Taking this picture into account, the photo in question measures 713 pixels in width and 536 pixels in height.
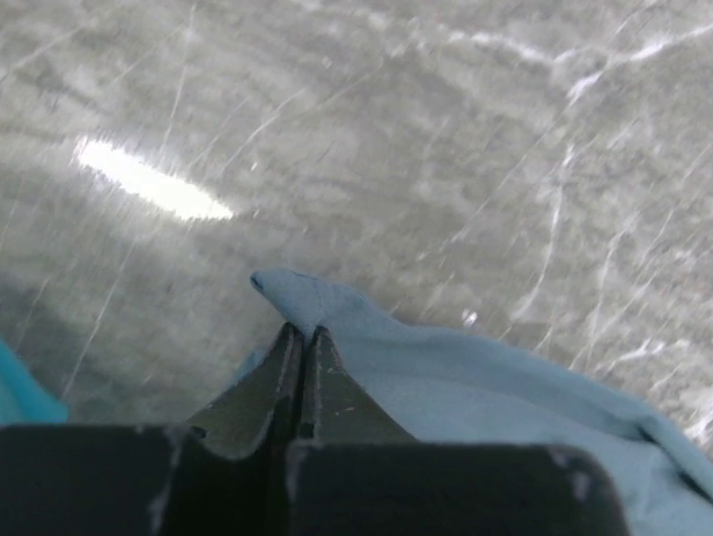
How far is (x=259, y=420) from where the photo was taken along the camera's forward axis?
0.264 ft

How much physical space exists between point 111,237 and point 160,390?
6.2cm

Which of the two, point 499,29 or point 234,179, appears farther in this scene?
point 499,29

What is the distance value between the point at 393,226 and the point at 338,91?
0.060 m

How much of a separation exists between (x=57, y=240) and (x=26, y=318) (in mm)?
31

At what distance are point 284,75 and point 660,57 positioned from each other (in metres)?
0.182

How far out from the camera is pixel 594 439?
24.5 cm

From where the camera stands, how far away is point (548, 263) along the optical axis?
0.247 m

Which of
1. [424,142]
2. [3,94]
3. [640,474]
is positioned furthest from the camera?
[640,474]

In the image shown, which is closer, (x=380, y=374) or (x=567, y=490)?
(x=567, y=490)

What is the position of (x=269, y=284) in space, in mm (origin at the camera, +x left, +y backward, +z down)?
(33, -198, 6)

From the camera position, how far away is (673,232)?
0.266 m

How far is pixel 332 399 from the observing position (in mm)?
90

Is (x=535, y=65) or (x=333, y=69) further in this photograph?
(x=535, y=65)

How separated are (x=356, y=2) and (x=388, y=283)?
11.7cm

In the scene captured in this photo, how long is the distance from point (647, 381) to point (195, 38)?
0.850 ft

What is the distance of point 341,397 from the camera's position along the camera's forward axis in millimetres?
92

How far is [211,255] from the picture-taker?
0.675 ft

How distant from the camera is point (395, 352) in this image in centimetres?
21.5

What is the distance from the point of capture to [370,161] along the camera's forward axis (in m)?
0.222

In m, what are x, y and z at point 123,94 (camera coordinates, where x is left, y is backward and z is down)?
(0.087, -0.194, -0.065)

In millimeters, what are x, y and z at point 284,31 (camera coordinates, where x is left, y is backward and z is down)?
(29, -210, -94)

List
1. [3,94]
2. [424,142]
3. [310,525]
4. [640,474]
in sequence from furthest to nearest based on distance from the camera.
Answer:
[640,474] → [424,142] → [3,94] → [310,525]
